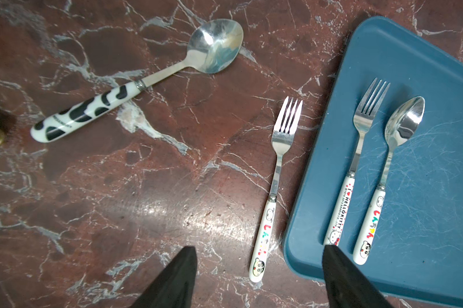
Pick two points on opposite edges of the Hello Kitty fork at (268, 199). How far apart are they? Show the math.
Actual size ≈ 17.7 cm
Opposite edges: (250, 279), (292, 98)
Apparent size = sqrt((292 - 250)^2 + (279 - 98)^2) = 186 px
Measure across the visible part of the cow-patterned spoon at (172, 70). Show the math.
Actual size ≈ 16.8 cm
Opposite edges: (58, 138), (242, 29)
Apparent size = sqrt((242 - 58)^2 + (138 - 29)^2) = 214 px
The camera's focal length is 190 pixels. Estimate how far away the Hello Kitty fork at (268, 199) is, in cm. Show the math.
Depth = focal length * actual size / apparent size = 190 * 17.7 / 186 = 18.1 cm
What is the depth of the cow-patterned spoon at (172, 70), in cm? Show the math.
Depth = focal length * actual size / apparent size = 190 * 16.8 / 214 = 14.9 cm
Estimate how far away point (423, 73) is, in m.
0.223
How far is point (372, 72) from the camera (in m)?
0.210
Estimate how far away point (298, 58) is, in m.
0.197
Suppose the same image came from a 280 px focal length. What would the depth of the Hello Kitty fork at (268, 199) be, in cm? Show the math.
Depth = focal length * actual size / apparent size = 280 * 17.7 / 186 = 26.6 cm
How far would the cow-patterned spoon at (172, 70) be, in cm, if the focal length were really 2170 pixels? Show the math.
Depth = focal length * actual size / apparent size = 2170 * 16.8 / 214 = 170.4 cm
